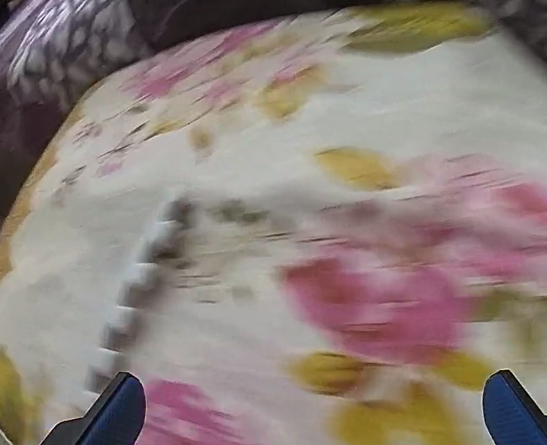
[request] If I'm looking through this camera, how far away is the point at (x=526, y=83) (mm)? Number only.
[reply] 226
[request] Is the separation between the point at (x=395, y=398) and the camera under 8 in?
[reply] Yes.
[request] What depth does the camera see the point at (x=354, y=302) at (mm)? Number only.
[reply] 187
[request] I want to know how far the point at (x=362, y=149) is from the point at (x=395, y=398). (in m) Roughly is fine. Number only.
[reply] 0.13
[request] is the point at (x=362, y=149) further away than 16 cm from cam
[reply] Yes.
